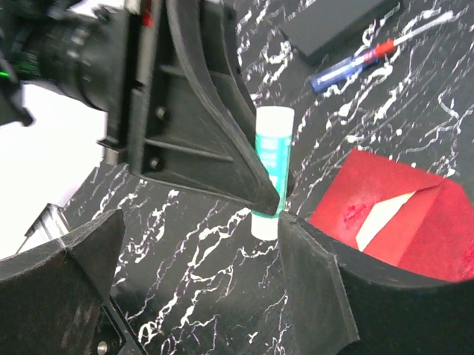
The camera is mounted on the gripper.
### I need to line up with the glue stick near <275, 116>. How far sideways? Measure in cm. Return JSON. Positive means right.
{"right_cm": 4}

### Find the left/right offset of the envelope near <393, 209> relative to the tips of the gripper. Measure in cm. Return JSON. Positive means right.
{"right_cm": 21}

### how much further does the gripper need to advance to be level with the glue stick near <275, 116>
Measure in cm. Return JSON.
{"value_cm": 5}

